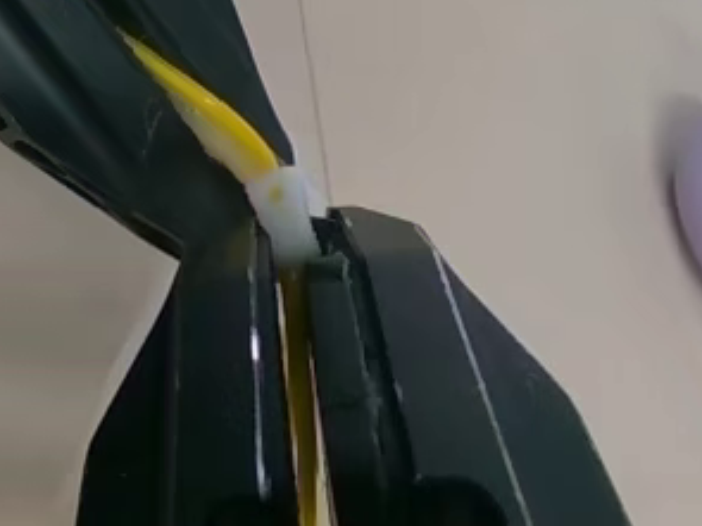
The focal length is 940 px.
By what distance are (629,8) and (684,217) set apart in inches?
5.13

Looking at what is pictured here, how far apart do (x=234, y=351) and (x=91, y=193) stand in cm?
4.9

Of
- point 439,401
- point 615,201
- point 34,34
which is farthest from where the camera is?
point 615,201

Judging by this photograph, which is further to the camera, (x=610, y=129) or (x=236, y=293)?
(x=610, y=129)

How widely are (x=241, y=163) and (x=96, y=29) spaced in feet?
0.08

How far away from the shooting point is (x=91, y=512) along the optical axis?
64 millimetres

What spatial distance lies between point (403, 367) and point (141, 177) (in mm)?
52

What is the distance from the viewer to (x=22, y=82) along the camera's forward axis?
0.10 meters

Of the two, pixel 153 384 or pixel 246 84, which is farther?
pixel 246 84

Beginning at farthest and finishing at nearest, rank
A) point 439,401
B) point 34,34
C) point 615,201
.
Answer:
point 615,201
point 34,34
point 439,401

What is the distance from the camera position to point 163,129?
0.358 ft

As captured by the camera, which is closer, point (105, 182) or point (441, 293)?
point (441, 293)

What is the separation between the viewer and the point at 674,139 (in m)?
0.50

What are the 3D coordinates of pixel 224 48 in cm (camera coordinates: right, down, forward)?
(-1.6, -2.6, 11.4)

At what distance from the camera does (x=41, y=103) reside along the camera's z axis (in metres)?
0.11

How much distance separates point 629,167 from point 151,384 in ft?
1.35

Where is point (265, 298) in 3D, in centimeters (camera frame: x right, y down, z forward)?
(-0.7, 0.3, 7.7)

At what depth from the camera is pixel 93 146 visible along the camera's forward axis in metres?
0.11

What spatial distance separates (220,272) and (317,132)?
0.21 metres

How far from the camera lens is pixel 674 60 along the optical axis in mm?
538

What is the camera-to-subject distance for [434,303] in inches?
2.97

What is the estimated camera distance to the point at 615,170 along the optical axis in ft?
1.44

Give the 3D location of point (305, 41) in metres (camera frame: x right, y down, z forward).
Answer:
(-0.015, -0.072, 0.300)
